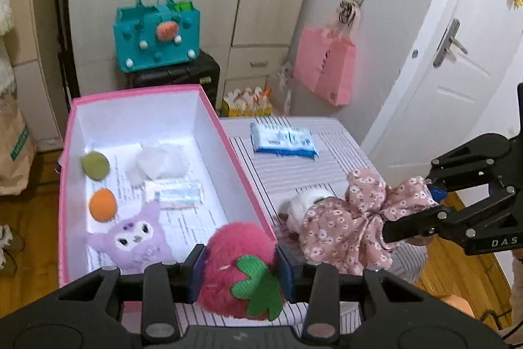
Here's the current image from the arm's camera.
To slide the green ball located at (94,166) toward the centre of the photo, which side of it should I push, right or left?
left
If a loop walks image rows from top to bottom, which of the green ball located at (94,166) or the fluffy pink strawberry plush located at (236,258) does it hit last?
the fluffy pink strawberry plush
After rotating this photo by 360 degrees, is the blue wipes pack located at (283,138) to the right or left of the purple plush located at (133,243)?
right
To get the orange ball located at (102,205) centred in the shot as soon as possible, should the camera turn right or left?
left
Reading the image line by line, starting at the top like a page of text, which of the orange ball located at (102,205) or the blue wipes pack located at (283,138) comes later?
the orange ball
In a left-to-right scan of the image, is the orange ball located at (102,205) met before or after the midpoint?
before
